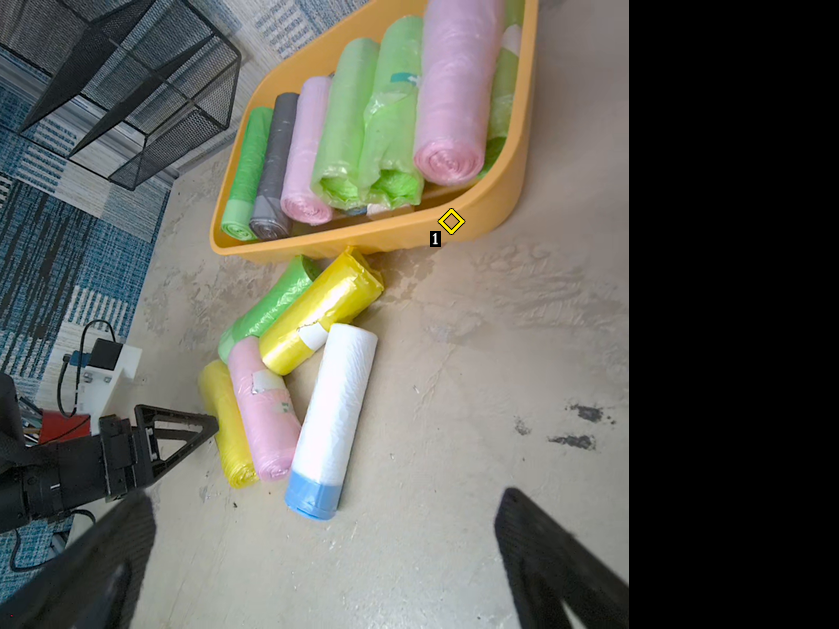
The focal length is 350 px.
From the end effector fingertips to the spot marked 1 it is 201 millimetres.
